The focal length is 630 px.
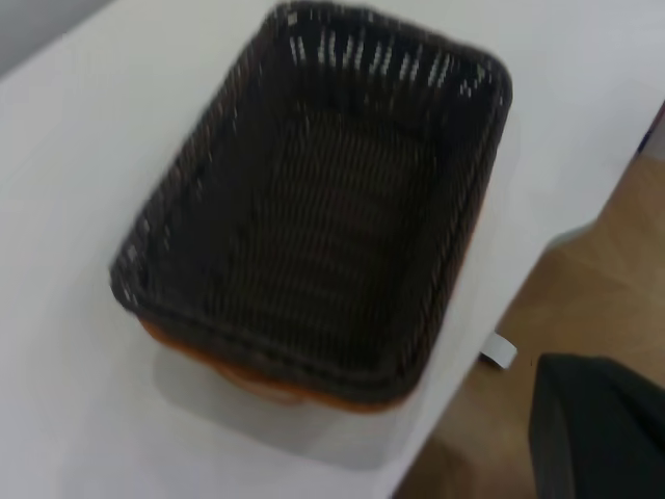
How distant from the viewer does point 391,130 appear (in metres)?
0.605

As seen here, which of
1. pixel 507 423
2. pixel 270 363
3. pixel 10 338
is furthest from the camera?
pixel 507 423

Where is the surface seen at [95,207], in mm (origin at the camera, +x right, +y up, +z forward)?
(-220, 46, 575)

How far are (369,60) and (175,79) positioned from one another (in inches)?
8.58

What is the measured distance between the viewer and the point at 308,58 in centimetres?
57.8

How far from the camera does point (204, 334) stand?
0.378 m

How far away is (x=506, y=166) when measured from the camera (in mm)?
599

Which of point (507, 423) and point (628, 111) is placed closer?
point (628, 111)

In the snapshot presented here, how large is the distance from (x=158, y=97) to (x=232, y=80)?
0.559ft

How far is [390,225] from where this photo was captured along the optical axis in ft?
1.800

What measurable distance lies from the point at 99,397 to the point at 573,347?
107.5 centimetres

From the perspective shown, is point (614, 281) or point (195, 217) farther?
point (614, 281)

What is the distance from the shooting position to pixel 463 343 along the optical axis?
51.4 cm

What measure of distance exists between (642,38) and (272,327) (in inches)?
20.02

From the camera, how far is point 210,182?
1.599ft

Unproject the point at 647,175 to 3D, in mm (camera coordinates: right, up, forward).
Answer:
(749, 202, 1563)

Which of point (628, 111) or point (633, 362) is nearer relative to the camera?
point (628, 111)

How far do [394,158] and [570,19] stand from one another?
0.947 ft

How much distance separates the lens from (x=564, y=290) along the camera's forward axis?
1.399m

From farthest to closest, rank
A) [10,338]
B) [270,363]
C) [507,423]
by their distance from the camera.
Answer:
[507,423] > [10,338] > [270,363]

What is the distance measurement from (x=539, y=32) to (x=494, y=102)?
0.808 feet

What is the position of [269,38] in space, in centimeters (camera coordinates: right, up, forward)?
(-5.8, 18.3, 53.4)

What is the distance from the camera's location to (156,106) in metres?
0.634
